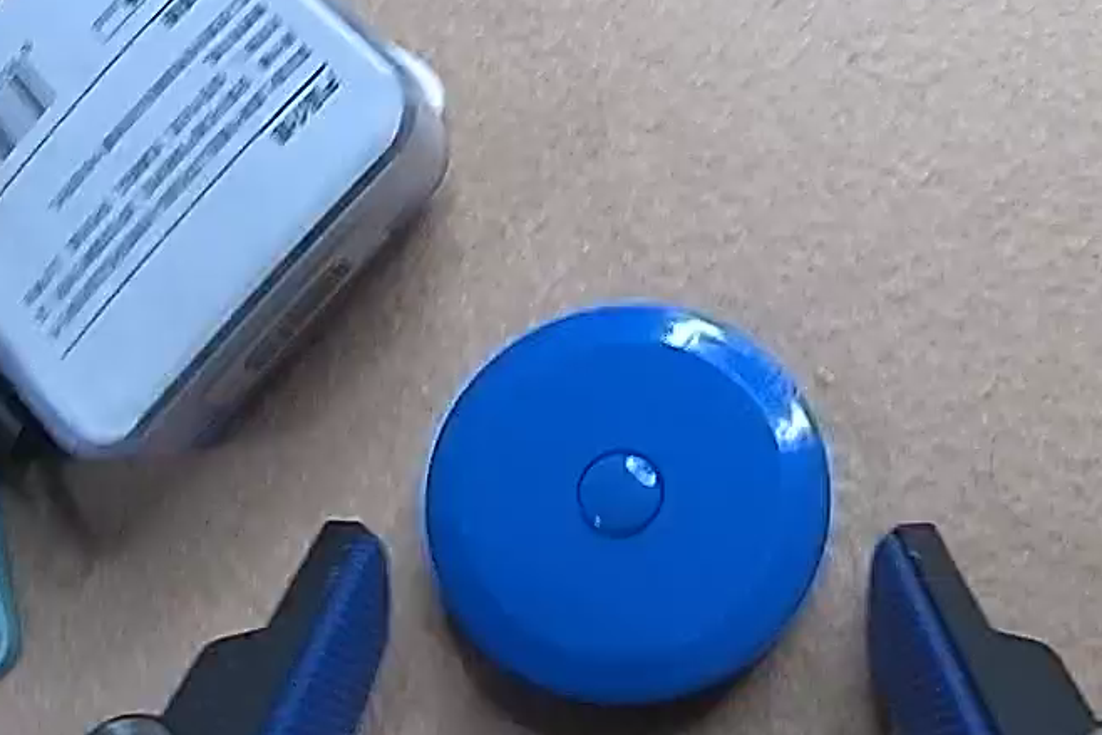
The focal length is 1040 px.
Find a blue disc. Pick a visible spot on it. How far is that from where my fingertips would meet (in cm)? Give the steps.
Where the fingertips would meet: pixel (633, 562), depth ≈ 12.9 cm
Blue disc: pixel (623, 486), depth ≈ 10.9 cm
Forward = object depth - fingertip depth = 10.9 - 12.9 = -2.0 cm
Right of the fingertips ≈ -0.1 cm
Down from the fingertips ≈ -1.4 cm
Straight-line distance = √(forward² + right² + down²) = √((-2.0)² + (-0.1)² + (-1.4)²) = 2.4 cm
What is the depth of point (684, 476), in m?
0.11
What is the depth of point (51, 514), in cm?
14.5
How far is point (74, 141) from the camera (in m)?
0.13
